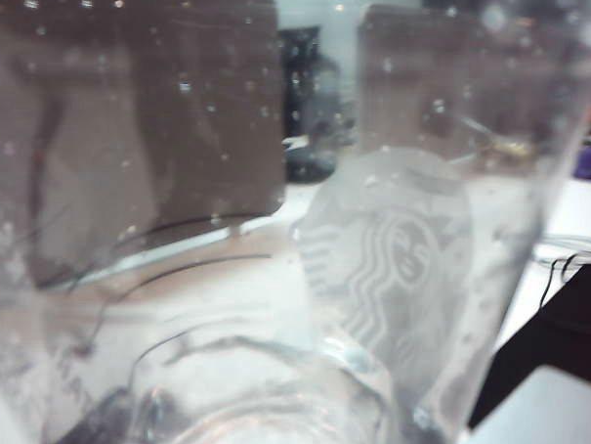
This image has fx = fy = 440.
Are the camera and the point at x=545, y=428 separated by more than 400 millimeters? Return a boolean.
False

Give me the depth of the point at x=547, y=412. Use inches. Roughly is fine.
The camera is 11 inches from the point at x=547, y=412.

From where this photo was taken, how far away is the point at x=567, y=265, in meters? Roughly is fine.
Depth: 0.54 meters.

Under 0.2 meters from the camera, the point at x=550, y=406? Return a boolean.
False

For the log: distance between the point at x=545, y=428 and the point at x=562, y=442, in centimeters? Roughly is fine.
roughly 1 centimeter

